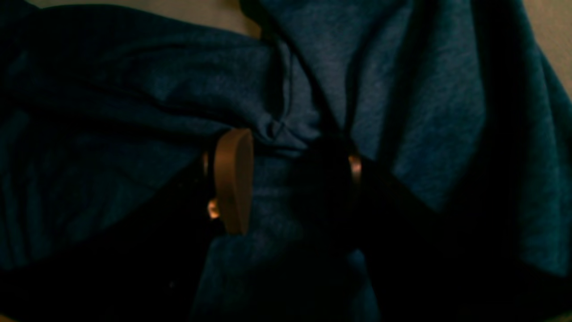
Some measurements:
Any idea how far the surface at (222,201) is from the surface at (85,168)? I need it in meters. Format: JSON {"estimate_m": 0.107}
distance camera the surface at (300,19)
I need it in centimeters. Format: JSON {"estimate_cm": 12.8}
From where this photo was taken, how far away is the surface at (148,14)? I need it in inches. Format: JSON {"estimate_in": 5.9}
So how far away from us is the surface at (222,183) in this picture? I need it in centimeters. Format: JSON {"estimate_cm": 8.3}
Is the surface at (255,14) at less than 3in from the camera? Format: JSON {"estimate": false}
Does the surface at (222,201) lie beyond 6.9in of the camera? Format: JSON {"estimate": false}
